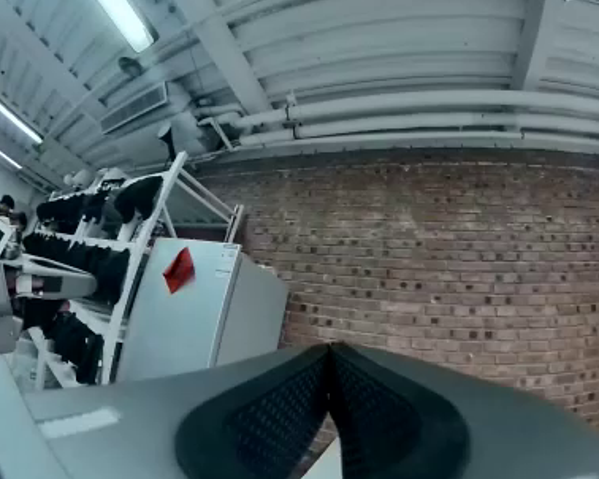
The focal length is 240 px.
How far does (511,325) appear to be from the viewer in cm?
87.5

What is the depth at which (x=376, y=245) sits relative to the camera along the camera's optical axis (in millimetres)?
1316

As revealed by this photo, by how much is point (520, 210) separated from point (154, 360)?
6.380 ft

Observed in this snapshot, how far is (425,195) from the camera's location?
130.6cm

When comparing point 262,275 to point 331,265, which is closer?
point 262,275

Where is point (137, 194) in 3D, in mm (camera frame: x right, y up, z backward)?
(-802, 211, -1079)

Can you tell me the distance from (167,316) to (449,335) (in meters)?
1.253

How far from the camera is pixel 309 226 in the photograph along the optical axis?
1.536 m

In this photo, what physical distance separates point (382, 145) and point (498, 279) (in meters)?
1.134

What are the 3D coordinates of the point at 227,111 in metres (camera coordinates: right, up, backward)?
(-0.574, 0.971, -1.706)

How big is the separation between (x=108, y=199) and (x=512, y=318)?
94.17 inches

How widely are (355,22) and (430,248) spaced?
54.96 inches

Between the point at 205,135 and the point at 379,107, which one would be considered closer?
the point at 379,107

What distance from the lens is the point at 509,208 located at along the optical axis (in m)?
1.067

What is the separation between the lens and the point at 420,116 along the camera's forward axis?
3.960 ft

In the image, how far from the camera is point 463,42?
0.964 meters

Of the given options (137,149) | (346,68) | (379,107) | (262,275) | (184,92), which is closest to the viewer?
(262,275)

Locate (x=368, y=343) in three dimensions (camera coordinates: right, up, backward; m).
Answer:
(0.338, -0.530, -1.136)

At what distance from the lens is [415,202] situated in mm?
1316

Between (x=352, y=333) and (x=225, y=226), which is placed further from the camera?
(x=225, y=226)

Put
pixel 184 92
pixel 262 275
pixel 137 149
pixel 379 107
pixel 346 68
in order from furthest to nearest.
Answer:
pixel 137 149 > pixel 184 92 > pixel 346 68 > pixel 379 107 > pixel 262 275

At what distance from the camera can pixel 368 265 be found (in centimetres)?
128.9

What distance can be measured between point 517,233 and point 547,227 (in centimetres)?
20.5
